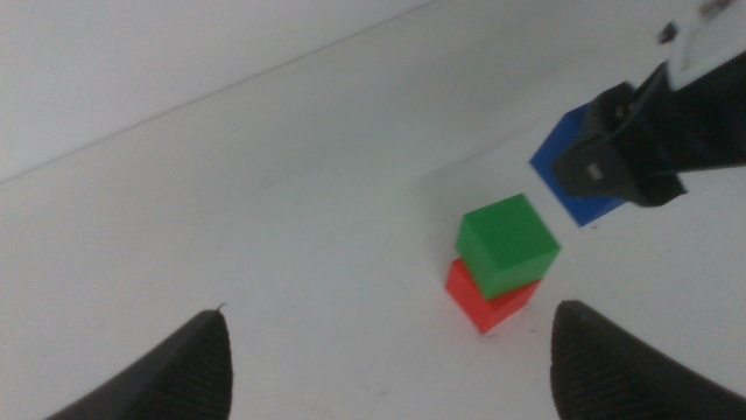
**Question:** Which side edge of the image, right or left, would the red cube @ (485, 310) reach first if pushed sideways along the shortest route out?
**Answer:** Right.

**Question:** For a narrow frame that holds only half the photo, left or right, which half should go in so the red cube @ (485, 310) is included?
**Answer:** Right.

